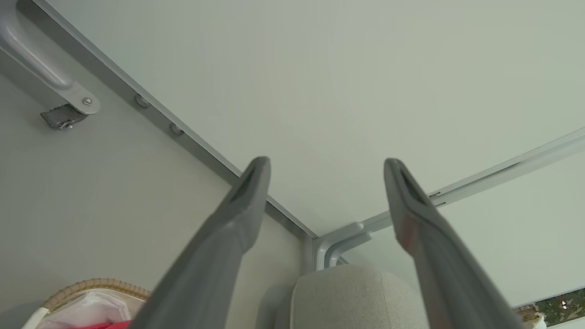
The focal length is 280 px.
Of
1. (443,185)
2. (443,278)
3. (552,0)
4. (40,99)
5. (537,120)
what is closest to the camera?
(443,278)

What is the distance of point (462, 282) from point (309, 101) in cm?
58.5

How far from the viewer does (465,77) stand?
54.9 centimetres

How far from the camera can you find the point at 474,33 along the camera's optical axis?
48.5cm

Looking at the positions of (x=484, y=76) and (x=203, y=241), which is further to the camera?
(x=484, y=76)

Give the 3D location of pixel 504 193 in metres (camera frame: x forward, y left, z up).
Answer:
(0.781, -0.637, -0.088)

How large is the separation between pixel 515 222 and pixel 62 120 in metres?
1.223

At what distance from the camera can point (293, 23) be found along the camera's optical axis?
1.673ft

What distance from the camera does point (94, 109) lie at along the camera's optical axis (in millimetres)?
521

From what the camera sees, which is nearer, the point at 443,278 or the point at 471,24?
the point at 443,278

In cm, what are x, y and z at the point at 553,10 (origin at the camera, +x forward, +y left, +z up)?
(43.5, -47.3, 27.9)

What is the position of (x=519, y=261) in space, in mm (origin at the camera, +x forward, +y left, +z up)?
(1023, -898, -387)

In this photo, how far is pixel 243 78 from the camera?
0.590 m

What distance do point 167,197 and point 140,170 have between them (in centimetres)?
8.1

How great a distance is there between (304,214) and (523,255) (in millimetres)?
880

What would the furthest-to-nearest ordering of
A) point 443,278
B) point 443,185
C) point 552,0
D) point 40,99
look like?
point 443,185
point 40,99
point 552,0
point 443,278

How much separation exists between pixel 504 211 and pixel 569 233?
325mm

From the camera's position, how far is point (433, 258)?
0.213 feet

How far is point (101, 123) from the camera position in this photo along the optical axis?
1.974ft

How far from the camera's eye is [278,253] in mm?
888

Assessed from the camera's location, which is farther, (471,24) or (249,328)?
(249,328)

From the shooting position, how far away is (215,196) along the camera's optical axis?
771 millimetres

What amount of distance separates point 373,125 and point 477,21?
11.36 inches
